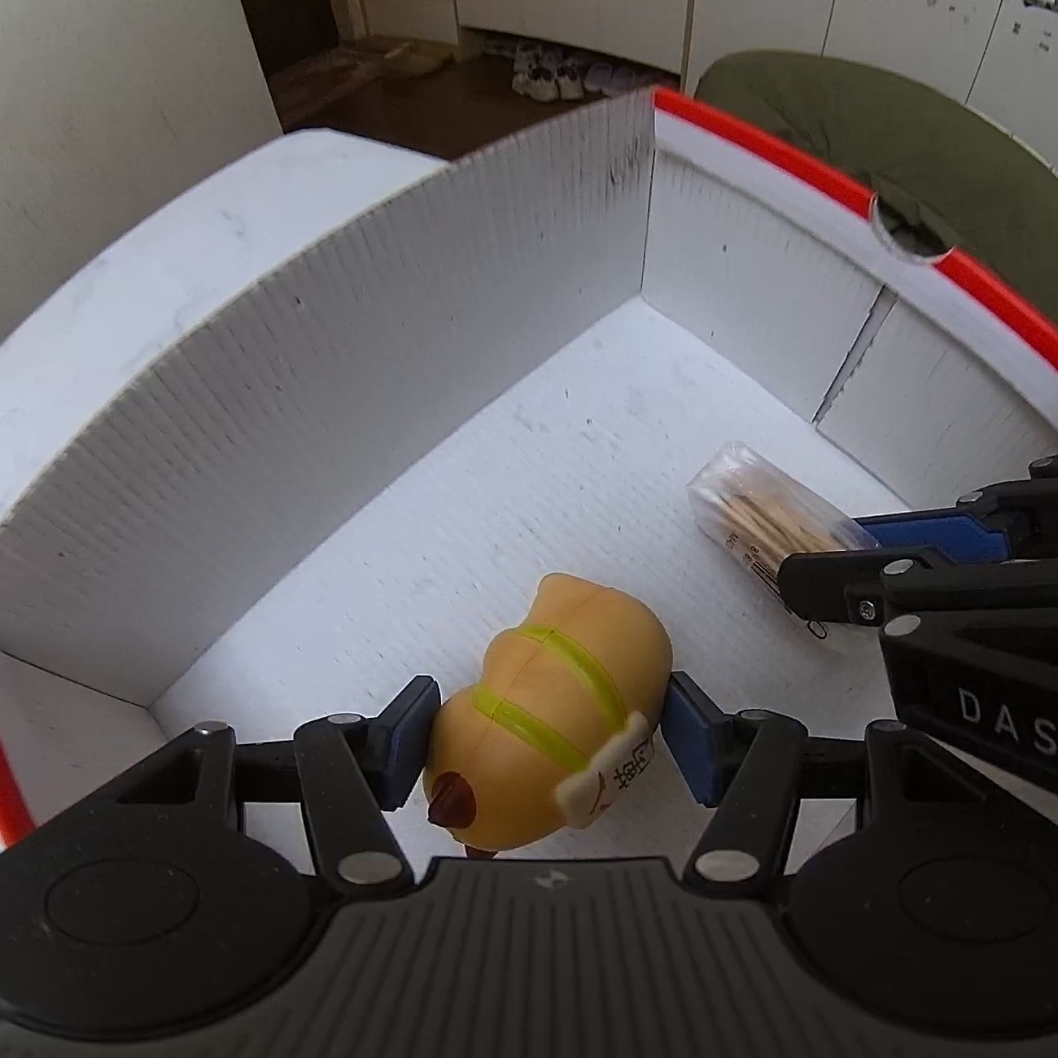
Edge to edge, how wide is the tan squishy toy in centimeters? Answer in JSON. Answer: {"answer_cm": 4.2}
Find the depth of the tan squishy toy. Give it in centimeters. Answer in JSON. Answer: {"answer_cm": 12.0}
